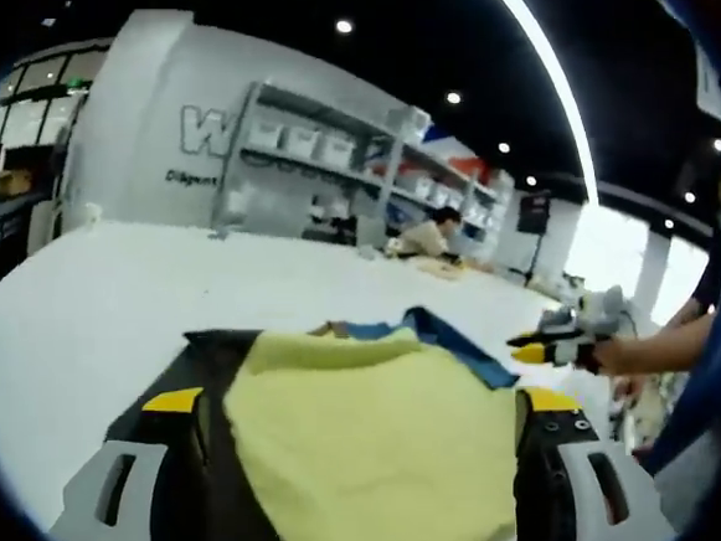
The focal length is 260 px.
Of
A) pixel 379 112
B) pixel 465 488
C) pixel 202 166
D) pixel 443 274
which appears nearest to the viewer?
pixel 465 488

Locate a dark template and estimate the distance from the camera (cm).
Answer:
(212, 353), 24.8 cm

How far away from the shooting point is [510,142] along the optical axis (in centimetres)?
391.2

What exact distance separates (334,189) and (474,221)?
94.46 inches

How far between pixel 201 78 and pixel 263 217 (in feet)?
5.565

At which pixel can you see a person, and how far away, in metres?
(429, 237), 1.920 metres

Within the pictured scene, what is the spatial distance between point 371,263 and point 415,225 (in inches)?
119.08

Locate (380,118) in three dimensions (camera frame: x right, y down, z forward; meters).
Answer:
(0.255, -1.978, 3.025)

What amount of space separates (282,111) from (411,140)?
145.5 centimetres

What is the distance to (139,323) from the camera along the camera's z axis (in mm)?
254

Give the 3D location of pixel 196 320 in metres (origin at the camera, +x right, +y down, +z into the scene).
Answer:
(-0.232, 0.070, 0.318)

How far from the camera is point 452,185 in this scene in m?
4.103

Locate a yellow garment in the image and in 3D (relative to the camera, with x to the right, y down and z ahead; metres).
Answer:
(369,457), at (0.007, 0.159, 0.184)

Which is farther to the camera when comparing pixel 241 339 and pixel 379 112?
pixel 379 112

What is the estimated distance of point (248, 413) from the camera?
19.3cm

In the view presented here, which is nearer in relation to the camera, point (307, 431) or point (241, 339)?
point (307, 431)

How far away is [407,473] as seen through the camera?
172 mm

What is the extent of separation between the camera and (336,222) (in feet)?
8.124

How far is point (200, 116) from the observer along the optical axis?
186.5 cm

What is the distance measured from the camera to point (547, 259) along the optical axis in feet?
14.496
